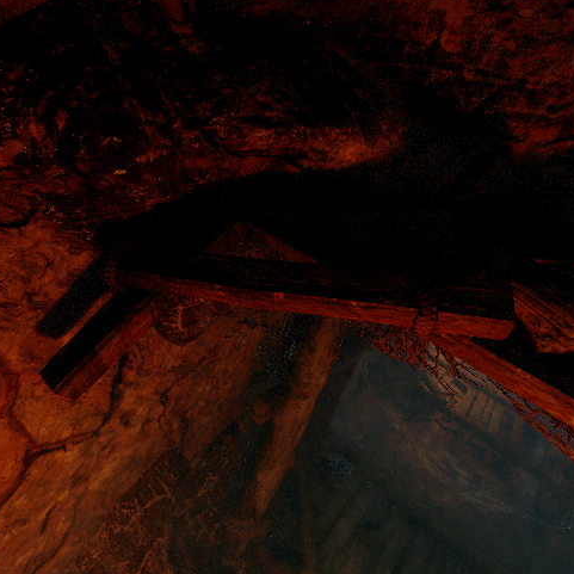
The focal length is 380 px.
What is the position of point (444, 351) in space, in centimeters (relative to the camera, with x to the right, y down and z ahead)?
(75, 30, 183)

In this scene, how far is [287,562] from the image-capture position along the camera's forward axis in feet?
17.6

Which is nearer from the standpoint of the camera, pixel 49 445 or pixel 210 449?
pixel 49 445

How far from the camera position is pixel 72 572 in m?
3.64

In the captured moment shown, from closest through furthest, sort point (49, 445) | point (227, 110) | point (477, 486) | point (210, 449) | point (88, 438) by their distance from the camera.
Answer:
1. point (227, 110)
2. point (49, 445)
3. point (88, 438)
4. point (210, 449)
5. point (477, 486)

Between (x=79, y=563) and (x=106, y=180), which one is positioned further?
(x=79, y=563)

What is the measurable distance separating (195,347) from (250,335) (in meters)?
0.68

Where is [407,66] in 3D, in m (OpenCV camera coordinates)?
(0.61, -1.11, 1.86)

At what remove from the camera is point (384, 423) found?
8701mm

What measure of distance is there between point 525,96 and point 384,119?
616 mm

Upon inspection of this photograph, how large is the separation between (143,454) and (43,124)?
10.2 feet

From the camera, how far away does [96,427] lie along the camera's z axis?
9.38 ft

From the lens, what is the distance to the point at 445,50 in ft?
5.68

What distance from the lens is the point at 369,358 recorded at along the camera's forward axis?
29.6ft

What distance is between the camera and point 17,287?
191 centimetres

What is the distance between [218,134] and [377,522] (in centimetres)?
670

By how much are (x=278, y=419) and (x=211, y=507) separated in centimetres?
173

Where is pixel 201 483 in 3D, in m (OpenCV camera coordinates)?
(-1.00, 2.29, 4.61)

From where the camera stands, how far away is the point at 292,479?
6.03 m

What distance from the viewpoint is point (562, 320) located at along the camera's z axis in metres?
1.41

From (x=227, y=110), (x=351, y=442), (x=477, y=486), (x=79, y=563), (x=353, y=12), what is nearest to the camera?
(x=227, y=110)

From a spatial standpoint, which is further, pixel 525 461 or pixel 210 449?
pixel 525 461

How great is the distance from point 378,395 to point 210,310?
25.5ft
